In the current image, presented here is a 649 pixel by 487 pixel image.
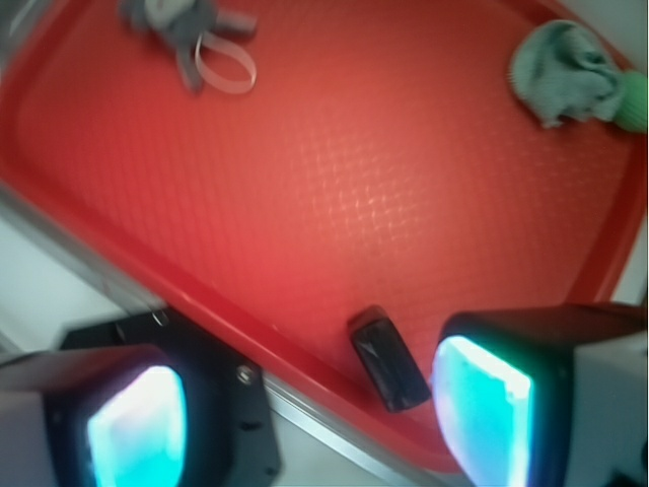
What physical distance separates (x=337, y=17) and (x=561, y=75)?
0.484 ft

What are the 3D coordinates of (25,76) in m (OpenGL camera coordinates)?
(-0.192, 0.117, -0.204)

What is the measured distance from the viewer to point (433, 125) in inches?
8.27

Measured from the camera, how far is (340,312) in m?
0.202

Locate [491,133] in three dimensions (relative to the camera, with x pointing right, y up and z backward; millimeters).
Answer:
(119, 75, -211)

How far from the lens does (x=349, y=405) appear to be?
0.180 meters

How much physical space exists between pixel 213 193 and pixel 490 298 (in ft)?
0.602

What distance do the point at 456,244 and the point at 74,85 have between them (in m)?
0.268

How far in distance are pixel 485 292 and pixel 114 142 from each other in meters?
0.251

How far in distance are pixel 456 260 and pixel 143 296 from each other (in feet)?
0.634

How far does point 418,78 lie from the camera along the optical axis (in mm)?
211

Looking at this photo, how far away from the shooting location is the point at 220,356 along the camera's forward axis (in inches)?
7.18

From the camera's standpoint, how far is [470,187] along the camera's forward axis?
0.684ft

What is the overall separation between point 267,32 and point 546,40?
18.3cm

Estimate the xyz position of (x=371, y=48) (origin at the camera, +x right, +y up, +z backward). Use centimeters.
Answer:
(4.1, 13.0, -21.2)

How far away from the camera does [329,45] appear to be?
211 mm

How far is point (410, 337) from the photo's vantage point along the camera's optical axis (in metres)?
0.203

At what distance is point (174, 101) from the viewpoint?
0.207m
